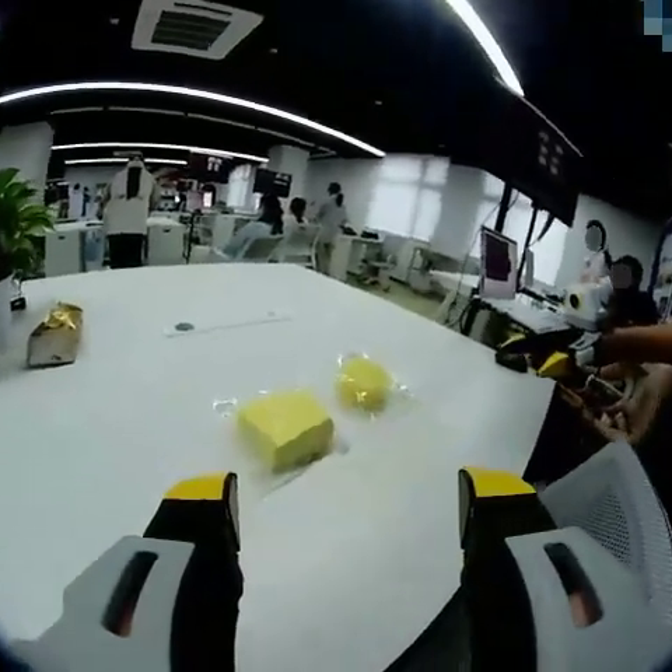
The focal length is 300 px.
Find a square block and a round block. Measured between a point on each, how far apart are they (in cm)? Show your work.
Square block: at (284, 427), depth ≈ 28.8 cm
Round block: at (364, 381), depth ≈ 41.3 cm
Gap across the image ≈ 9.2 cm
Depth gap = 41.3 - 28.8 = 12.5 cm
Straight-line distance = sqrt(gap across the image^2 + depth gap^2) = sqrt(9.2^2 + 12.5^2) = 15.5 cm
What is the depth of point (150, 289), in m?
0.675
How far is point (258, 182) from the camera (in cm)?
320.7
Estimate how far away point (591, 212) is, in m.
3.021
